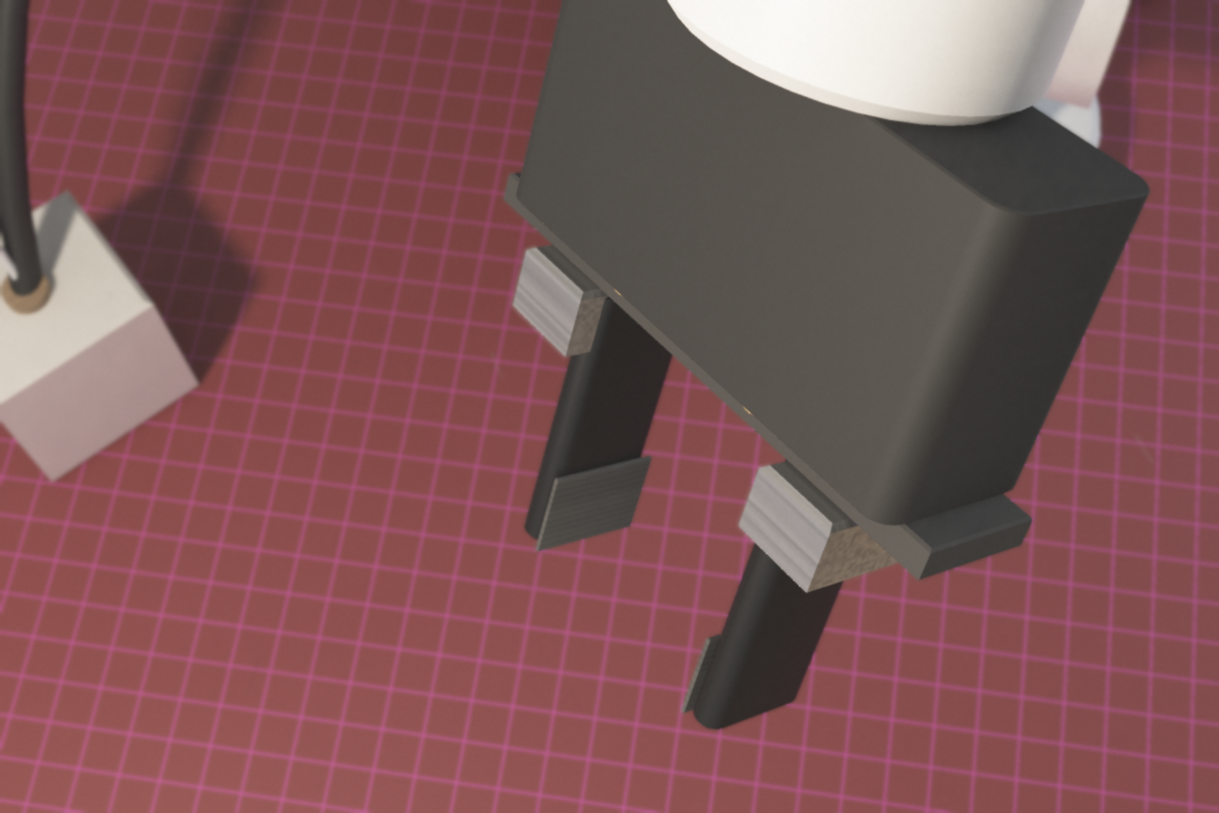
Input: When you look at this photo, can you tell me which of the two, pixel column 197, row 189 or pixel column 10, row 388, is positioned farther away from the camera that took it?
Output: pixel column 197, row 189
Input: Where along the depth axis is pixel column 106, row 266, counting from the camera? Answer in m. Number only.
Output: 0.650
Input: What's the range from the camera to pixel column 968, row 755? Answer in m. Number only.
Output: 0.641
Input: Tell me the distance from the viewpoint to pixel column 470, row 634. Answer in m. Number only.
Output: 0.665
Input: How far away from the viewer does pixel column 750, row 445 sit? Answer in m. Number only.
Output: 0.693
Input: the depth at pixel column 165, row 342? Answer in m. Number only.
Output: 0.669
Input: In three-dimensional space, how far apart are pixel column 197, row 189 and pixel column 750, row 445? Answer in m. Number only.
Output: 0.255
